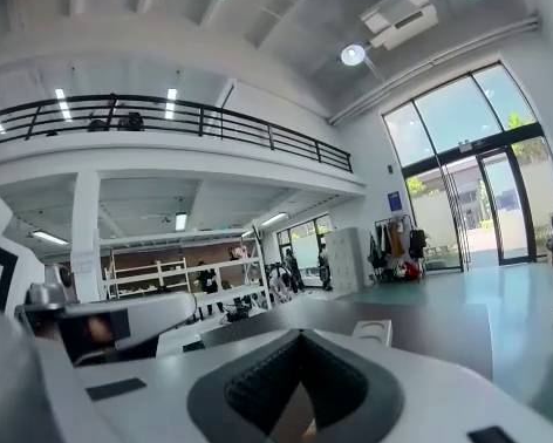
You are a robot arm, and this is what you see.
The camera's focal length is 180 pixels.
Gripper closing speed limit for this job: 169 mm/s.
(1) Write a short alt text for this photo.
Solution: Gripper's view of a bright workshop with a balcony
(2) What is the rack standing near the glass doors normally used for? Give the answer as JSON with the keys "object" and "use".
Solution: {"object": "clothes rack", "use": "hanging coats and other clothing"}
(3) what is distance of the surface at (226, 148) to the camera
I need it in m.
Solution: 1.87 m
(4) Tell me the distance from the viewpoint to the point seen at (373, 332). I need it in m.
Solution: 0.35 m
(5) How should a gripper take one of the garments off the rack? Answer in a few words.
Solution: Grip the fabric gently and lift it off
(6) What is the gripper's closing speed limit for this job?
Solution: 169 mm/s
